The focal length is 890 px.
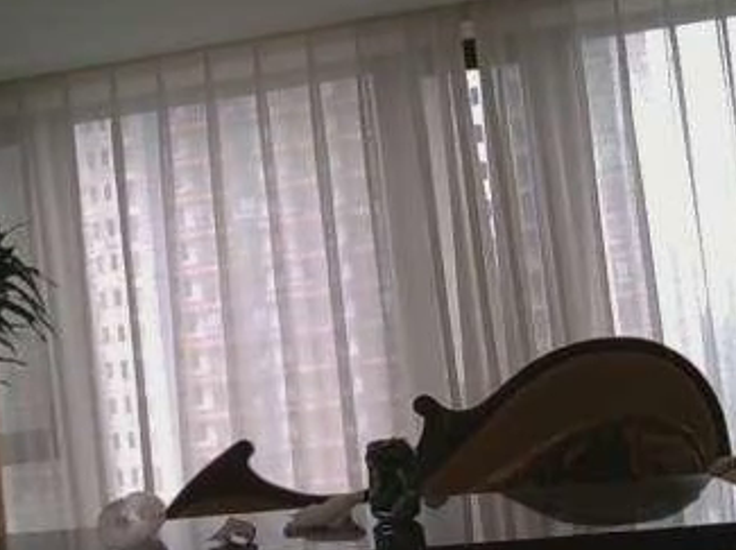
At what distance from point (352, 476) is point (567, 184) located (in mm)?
1270

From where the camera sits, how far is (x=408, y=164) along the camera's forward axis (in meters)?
3.25

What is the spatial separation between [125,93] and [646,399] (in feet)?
7.28

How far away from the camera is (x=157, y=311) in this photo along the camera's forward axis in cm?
328.9

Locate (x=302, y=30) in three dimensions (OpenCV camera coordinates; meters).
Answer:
(-0.242, -0.885, 3.364)

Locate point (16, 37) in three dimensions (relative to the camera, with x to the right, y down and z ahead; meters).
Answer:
(-1.132, -0.760, 2.927)

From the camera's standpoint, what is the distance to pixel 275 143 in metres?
3.32

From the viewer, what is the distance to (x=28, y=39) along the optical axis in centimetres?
296.4

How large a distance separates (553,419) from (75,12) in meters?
1.89

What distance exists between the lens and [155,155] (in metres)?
3.38

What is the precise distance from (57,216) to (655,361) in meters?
2.25

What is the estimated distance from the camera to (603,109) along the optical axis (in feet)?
10.49

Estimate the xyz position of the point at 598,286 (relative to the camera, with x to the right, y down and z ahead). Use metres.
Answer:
(0.800, 0.046, 3.110)

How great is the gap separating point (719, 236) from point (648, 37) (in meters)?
0.74

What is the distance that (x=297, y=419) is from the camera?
3164 millimetres

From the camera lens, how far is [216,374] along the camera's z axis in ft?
10.58

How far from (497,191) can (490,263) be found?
26.0cm

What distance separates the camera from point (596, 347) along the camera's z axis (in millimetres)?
2461
